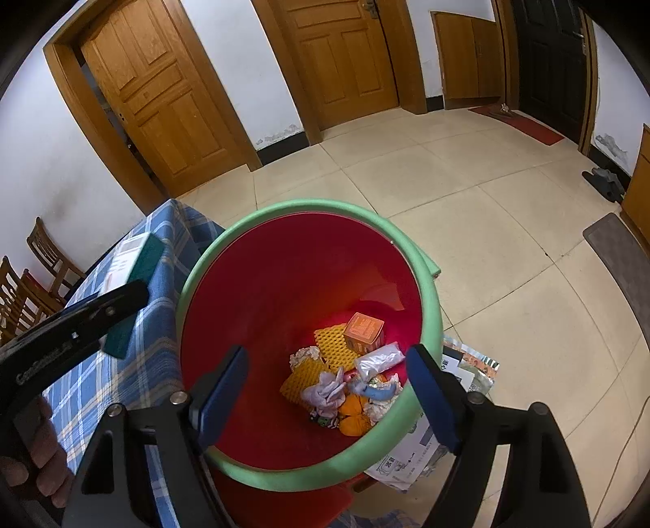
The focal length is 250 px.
### how far away is point 214,142 from the camera in this shot
Answer in inches.
58.9 inches

### Which one is deeper in the image, the orange box located at 362,331 or the orange peel located at 351,418?
the orange box

### How far from point 318,200 is point 509,142 in inches?
64.7 inches

### How far back from the lens is point 318,200 in inches?
8.8 inches

### Compute the depth of point 509,142 in camera coordinates. Answer in inches.
41.9 inches

### Let me know the depth of point 366,218. Answer in inches.
7.8 inches

### For this photo, is point 203,274 or point 343,280 closer to the camera?
point 203,274

### Distance of point 303,144 from the lens in inches?
59.8 inches

